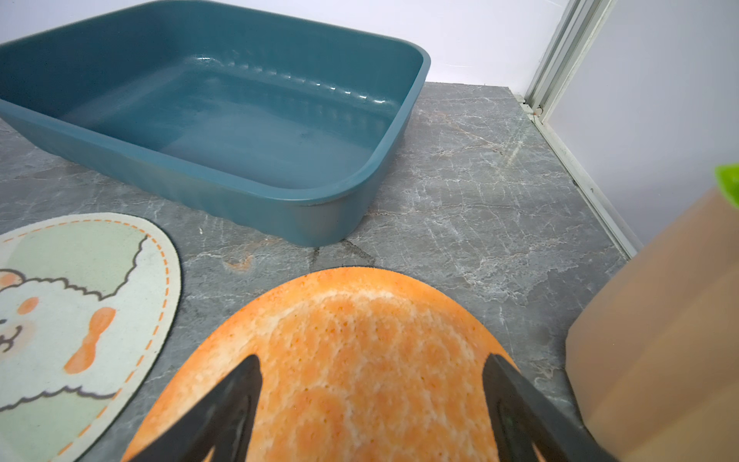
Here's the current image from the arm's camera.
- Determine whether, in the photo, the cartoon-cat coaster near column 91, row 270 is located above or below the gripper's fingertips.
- Above.
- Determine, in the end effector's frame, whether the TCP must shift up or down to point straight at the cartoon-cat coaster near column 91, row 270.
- Down.
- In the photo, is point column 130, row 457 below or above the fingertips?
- Below.
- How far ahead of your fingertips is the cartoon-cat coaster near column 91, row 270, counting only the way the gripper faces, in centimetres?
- Around 8.7 centimetres.
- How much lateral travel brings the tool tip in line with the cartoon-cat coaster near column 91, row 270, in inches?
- 7.9 inches left.
